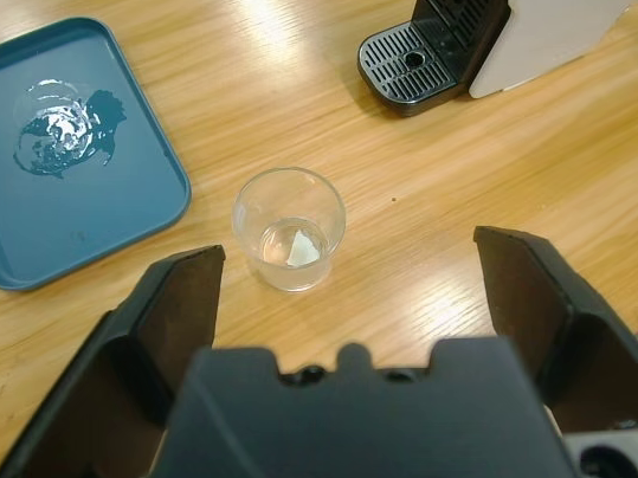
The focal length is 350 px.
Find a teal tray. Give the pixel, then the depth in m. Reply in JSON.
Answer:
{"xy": [58, 154], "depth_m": 0.329}

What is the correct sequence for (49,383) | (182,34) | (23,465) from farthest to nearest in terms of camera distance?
1. (182,34)
2. (49,383)
3. (23,465)

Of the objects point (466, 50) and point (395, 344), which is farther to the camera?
point (466, 50)

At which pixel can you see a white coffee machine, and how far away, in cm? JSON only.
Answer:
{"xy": [536, 19], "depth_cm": 28.8}

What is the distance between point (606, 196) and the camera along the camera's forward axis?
33.9 cm

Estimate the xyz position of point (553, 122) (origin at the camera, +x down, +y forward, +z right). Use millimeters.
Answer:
(-123, 366, 247)

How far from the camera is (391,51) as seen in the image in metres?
0.35

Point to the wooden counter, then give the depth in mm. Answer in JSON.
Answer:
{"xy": [618, 167], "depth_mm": 351}

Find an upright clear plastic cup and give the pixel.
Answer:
(288, 226)

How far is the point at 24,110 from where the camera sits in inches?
13.47

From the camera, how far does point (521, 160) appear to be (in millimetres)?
349

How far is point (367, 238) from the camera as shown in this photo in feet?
1.04

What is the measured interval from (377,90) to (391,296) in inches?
7.57

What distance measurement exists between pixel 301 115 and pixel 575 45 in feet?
0.97

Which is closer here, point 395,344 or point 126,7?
point 395,344

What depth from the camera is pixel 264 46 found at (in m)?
0.38

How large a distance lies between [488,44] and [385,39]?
9.9 centimetres

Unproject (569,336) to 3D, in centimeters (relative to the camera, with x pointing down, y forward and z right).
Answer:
(2.1, 7.2, 5.5)

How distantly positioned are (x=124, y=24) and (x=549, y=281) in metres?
0.45

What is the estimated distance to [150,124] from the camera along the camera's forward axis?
1.122ft

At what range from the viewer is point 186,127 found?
346mm
